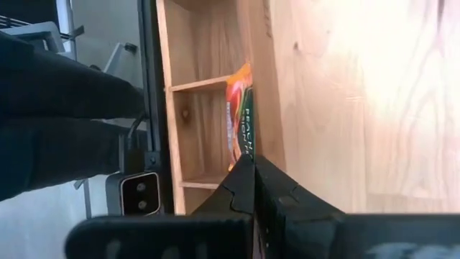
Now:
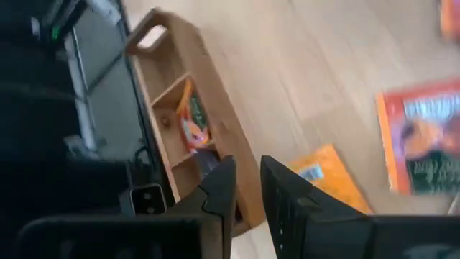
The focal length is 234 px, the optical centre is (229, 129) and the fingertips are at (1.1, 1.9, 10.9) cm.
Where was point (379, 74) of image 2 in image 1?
out of view
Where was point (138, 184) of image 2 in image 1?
[132, 172]
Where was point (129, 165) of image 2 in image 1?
[124, 142]
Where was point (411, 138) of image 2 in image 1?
out of view
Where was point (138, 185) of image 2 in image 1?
[132, 174]
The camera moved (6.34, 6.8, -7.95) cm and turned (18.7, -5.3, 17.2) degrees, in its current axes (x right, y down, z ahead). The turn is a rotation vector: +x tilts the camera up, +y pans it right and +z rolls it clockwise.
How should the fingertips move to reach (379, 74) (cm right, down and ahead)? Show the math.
Same point in image 1: out of view, so can't triangulate
Depth ≈ 18.6 cm
Right of the camera ≈ 12.1 cm
Down from the camera ≈ -4.5 cm
Offset = (right, down, depth) − fingertips = (12.1, -4.5, 18.6) − (1.1, 1.9, 10.9) = (11.0, -6.4, 7.7) cm
Between the fingers? no
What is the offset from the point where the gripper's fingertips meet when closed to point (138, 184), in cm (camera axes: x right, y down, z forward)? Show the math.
Same point in image 1: (132, 172)
Lens distortion: small
With the camera's turn undone = (132, 172) rotated by (-18.7, 5.3, -17.2) degrees = (175, 283)
Shift in y = 283 − 184 = 99 px
Pixels from centre = 283 − 129 = 154 px
Depth = (focal length × move down − pixels from centre × move ahead) ÷ shift = (234 × 6.8 − 154 × (-7.95)) ÷ 99 = (1591.2 − (-1224.3)) ÷ 99 = 2815.5 ÷ 99 = 28.4 cm
Right of the camera = (x − centre x) × depth ÷ focal length = (138 − 229) × 28.4 ÷ 234 = -11.0 cm
Down from the camera = (y − centre y) × depth ÷ focal length = (184 − 129) × 28.4 ÷ 234 = 6.7 cm
Offset = (right, down, depth) − fingertips = (-11.0, 6.7, 28.4) − (1.1, 1.9, 10.9) = (-12.1, 4.8, 17.5) cm
Between the fingers? no
